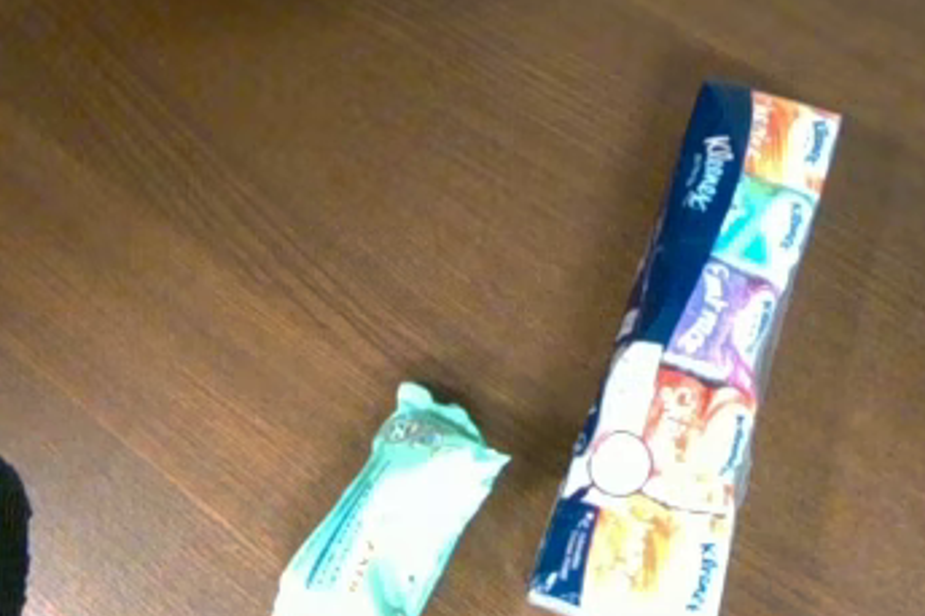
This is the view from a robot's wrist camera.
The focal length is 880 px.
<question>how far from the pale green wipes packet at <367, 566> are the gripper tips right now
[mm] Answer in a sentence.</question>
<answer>The straight-line distance between the gripper tips and the pale green wipes packet at <367, 566> is 310 mm.</answer>
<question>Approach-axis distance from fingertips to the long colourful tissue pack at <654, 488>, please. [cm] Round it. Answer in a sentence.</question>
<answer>The axial distance from the jaws to the long colourful tissue pack at <654, 488> is 20 cm.</answer>
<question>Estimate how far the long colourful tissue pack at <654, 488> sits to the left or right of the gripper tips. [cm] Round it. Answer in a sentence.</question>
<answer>Lining my fingers up with the long colourful tissue pack at <654, 488> takes a sideways move of 6 cm right.</answer>
